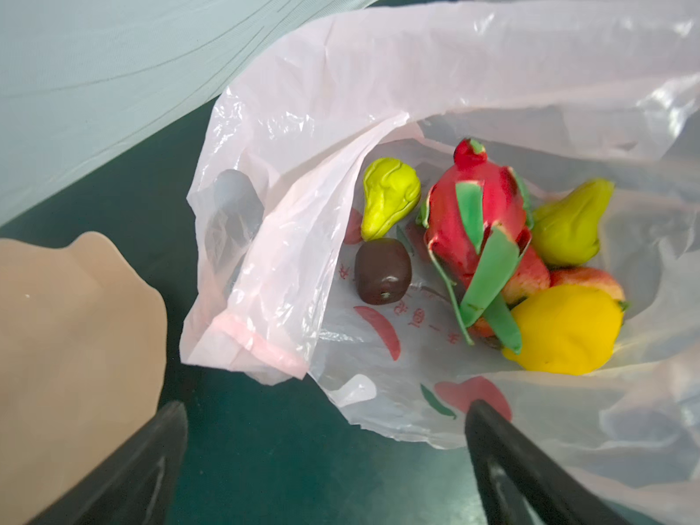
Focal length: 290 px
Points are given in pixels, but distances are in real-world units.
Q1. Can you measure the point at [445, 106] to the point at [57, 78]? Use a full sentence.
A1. The straight-line distance between the point at [445, 106] and the point at [57, 78] is 397 millimetres.

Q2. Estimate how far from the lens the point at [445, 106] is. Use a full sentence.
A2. The point at [445, 106] lies at roughly 152 millimetres from the camera.

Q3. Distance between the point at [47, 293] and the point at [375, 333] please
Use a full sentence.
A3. The distance of the point at [47, 293] from the point at [375, 333] is about 325 millimetres.

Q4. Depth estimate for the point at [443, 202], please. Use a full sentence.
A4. The point at [443, 202] sits 281 millimetres from the camera.

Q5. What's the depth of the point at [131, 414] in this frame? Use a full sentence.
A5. Looking through the camera, the point at [131, 414] is about 236 millimetres away.

